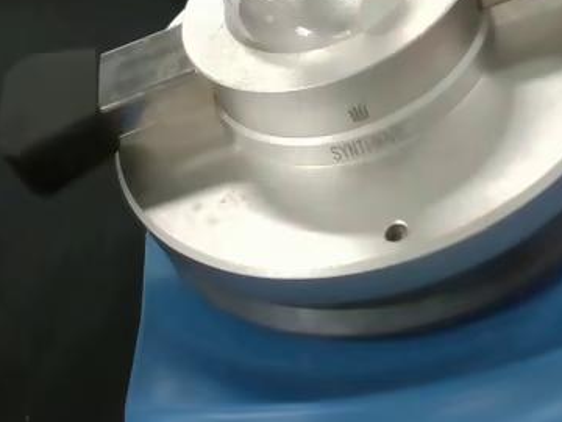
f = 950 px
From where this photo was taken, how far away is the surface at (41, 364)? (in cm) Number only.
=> 35.7
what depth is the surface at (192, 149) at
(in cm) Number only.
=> 27.0
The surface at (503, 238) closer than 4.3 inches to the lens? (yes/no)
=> no
